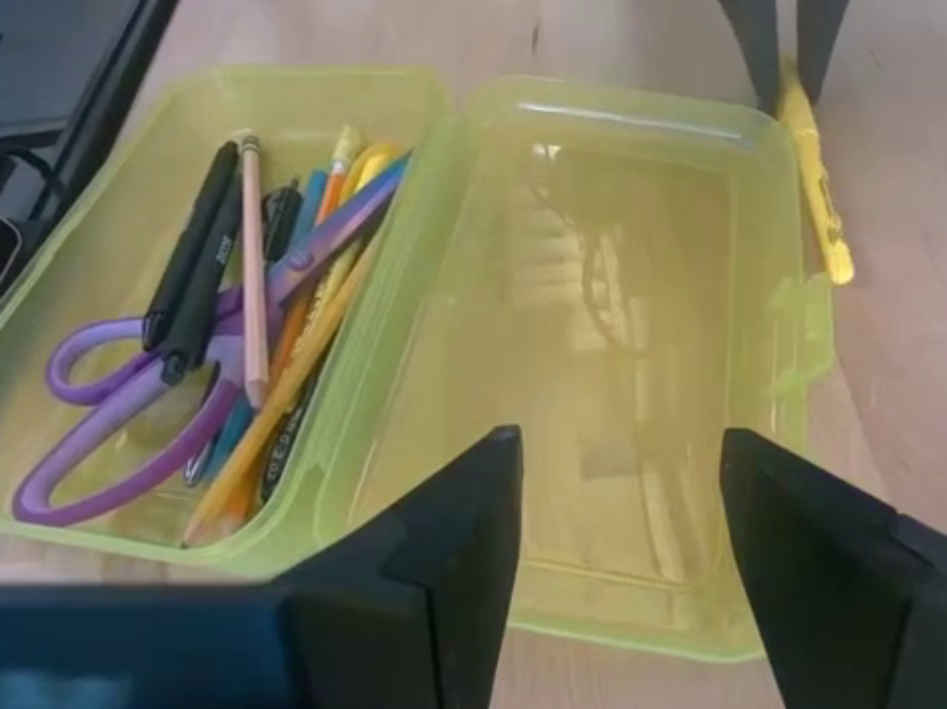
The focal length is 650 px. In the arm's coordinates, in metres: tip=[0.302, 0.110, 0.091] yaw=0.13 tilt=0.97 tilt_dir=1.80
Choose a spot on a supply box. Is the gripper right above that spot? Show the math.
Supply box: at (606, 342)
Going straight down, the gripper lands at: (648, 614)
Error right in the picture ≈ -0.009 m
Error up in the picture ≈ 0.097 m
Picture right, in the arm's axes = (cos(yaw), sin(yaw)) = (cos(0.13), sin(0.13)) = (0.992, 0.130)
Picture up, in the arm's axes = (-sin(yaw), cos(yaw)) = (-0.130, 0.992)
Move = error right * picture right + error up * picture up = -0.009 * (0.992, 0.130) + 0.097 * (-0.130, 0.992) = (-0.022, 0.095) m
Target = tip + move = (0.302, 0.110) + (-0.022, 0.095) = (0.280, 0.205) m
Length of the move = sqrt((-0.022)^2 + 0.095^2) = 0.098 m
Lined up (within 0.02 m)? 0.098 >= 0.02, so no
